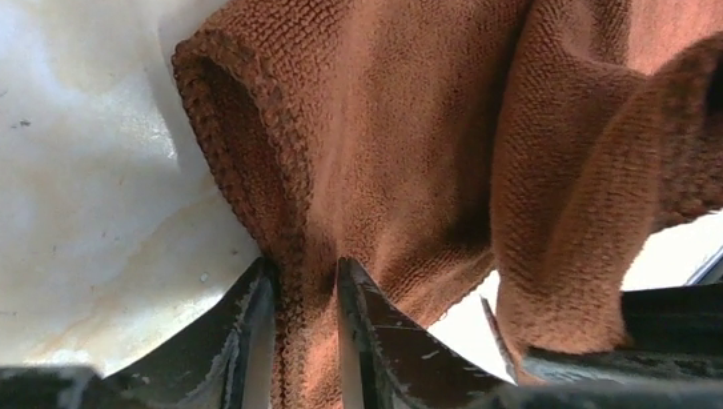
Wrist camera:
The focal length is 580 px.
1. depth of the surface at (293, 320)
roughly 14.4 cm
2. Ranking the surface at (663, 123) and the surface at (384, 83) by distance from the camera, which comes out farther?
the surface at (384, 83)
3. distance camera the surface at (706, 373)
roughly 11.4 cm
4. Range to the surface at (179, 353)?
roughly 8.3 cm
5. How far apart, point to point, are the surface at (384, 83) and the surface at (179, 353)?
roughly 8.5 cm
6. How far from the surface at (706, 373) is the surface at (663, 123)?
roughly 4.9 cm
